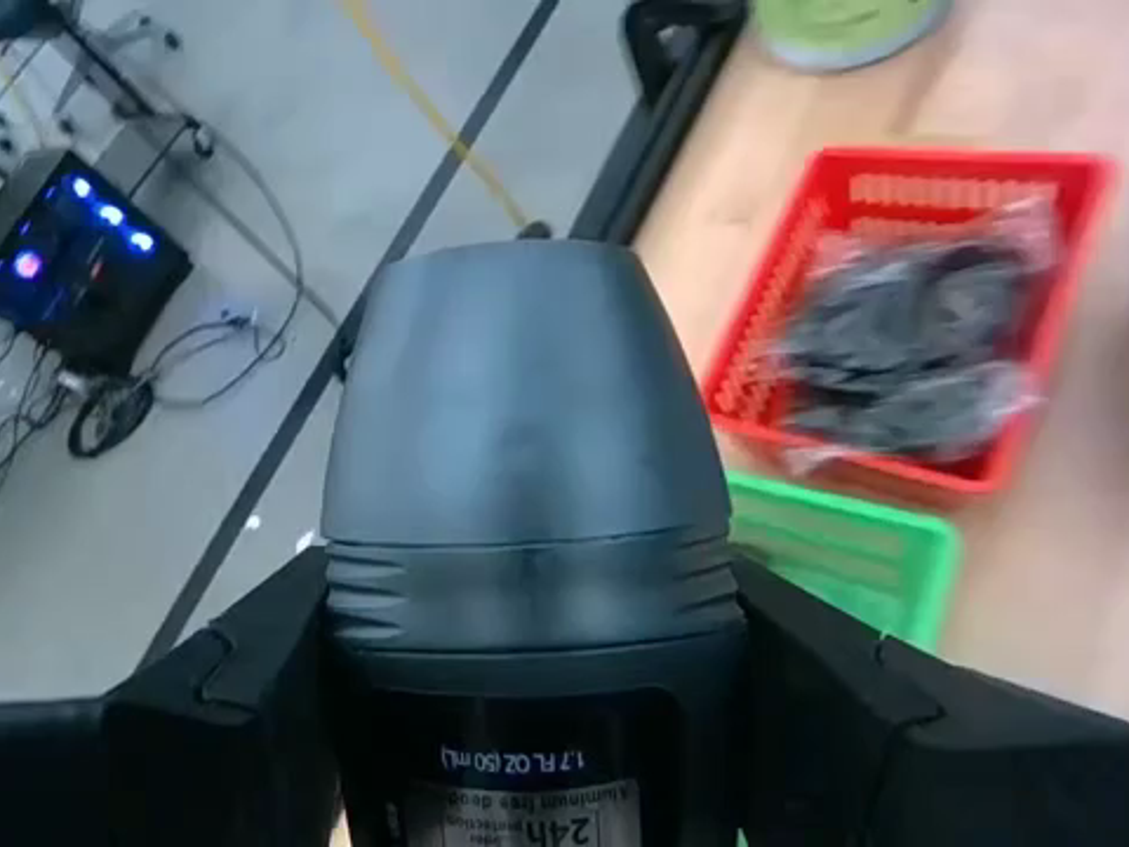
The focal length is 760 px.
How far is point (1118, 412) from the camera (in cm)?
30.0
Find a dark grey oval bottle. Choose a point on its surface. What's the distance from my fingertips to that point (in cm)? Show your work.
Where the fingertips would meet: pixel (523, 565), depth: about 11.0 cm
Dark grey oval bottle: pixel (537, 624), depth: about 7.3 cm
Ahead = object depth - fingertip depth = 7.3 - 11.0 = -3.7 cm
Right of the fingertips: about -0.2 cm
Down from the fingertips: about -0.1 cm
Distance = sqrt(ahead^2 + right^2 + down^2) = sqrt((-3.7)^2 + (-0.2)^2 + (-0.1)^2) = 3.7 cm
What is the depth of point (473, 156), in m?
2.003
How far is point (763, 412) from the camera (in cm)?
33.0
